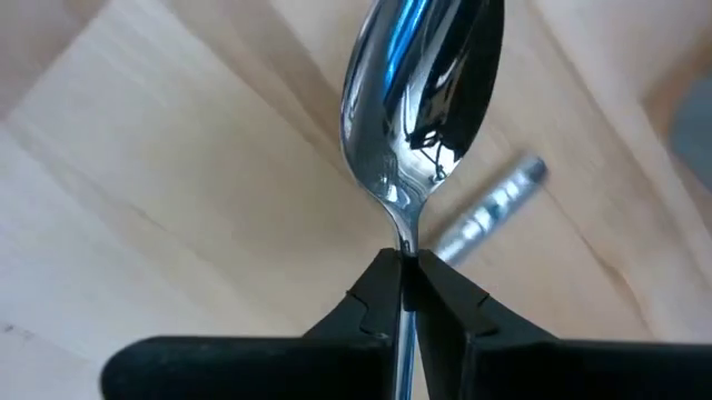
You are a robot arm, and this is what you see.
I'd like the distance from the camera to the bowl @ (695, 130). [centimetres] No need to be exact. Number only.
13
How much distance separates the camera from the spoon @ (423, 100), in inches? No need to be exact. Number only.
4
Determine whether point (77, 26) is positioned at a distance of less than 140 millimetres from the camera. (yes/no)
Yes
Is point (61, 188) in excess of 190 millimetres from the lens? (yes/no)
No
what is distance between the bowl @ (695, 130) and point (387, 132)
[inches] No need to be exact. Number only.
5
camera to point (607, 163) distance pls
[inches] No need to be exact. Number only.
5
